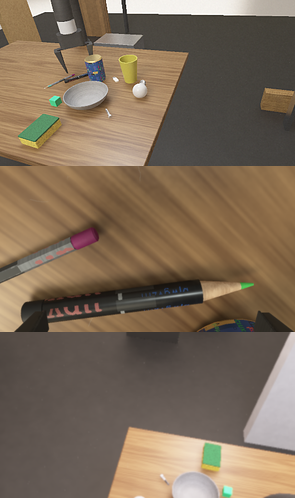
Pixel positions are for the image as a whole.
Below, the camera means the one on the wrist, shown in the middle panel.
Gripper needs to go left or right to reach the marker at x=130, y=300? left
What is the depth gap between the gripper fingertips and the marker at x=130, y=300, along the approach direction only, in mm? 24 millimetres
